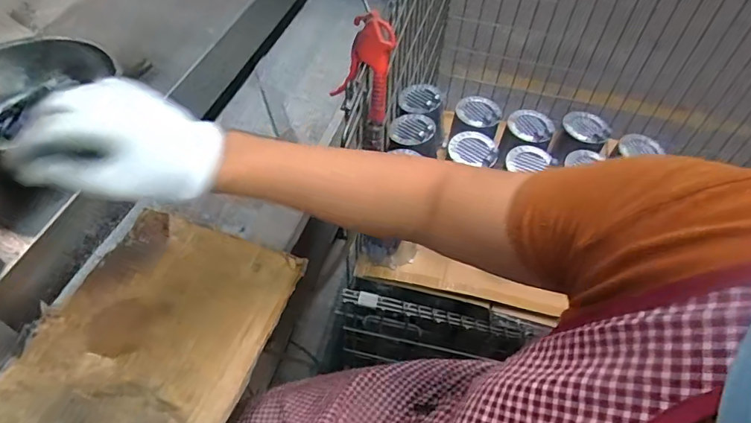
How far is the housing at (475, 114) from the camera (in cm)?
91.4
